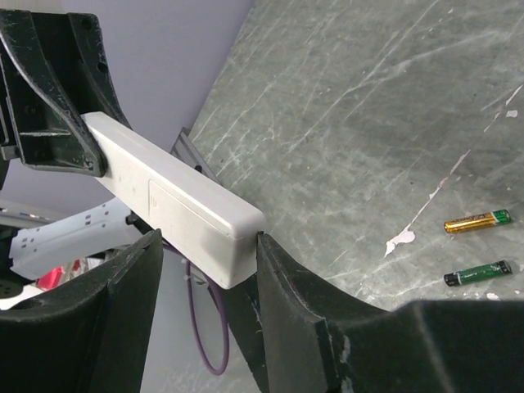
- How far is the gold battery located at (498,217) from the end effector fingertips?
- 9.3 inches
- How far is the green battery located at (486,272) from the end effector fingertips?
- 9.1 inches
